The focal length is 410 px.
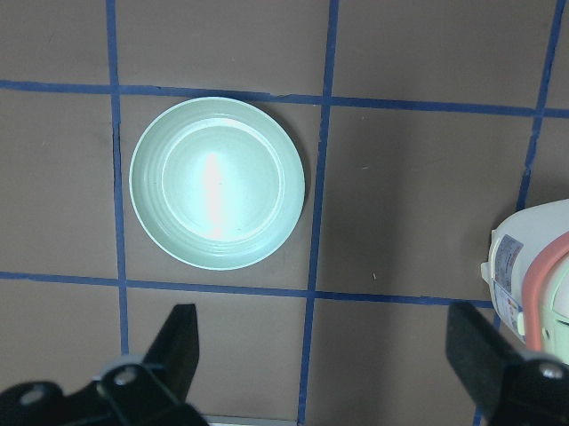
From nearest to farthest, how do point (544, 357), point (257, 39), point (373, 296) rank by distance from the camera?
point (544, 357) → point (257, 39) → point (373, 296)

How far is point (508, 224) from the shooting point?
0.469m

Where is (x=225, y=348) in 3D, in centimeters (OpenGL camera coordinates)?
(-8.1, -17.5, -52.6)

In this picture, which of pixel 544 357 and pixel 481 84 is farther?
pixel 481 84

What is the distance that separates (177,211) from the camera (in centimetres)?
49.2

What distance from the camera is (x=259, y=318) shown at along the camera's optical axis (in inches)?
20.39

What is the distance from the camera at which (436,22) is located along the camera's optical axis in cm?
45.4

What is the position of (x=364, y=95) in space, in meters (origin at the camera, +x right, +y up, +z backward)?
(0.086, 0.133, -0.468)

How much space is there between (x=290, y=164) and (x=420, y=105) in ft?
0.537

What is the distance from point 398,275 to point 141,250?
317mm

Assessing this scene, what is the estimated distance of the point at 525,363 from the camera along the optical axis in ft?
0.348

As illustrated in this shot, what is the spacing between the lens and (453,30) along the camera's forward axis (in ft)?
1.492

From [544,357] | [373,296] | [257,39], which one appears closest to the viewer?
[544,357]

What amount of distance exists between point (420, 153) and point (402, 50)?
118mm

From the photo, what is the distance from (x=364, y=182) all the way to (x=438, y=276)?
149 millimetres

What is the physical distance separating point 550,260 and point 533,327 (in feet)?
0.201

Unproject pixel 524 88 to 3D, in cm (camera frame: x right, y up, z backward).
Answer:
(26.8, 14.1, -46.4)

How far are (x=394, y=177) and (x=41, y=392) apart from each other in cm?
43.5

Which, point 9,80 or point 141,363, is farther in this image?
point 9,80

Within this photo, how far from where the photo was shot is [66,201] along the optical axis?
49.6cm

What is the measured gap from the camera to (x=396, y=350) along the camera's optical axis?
52.2 cm

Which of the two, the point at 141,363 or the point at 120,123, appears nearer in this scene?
the point at 141,363

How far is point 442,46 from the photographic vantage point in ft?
1.502
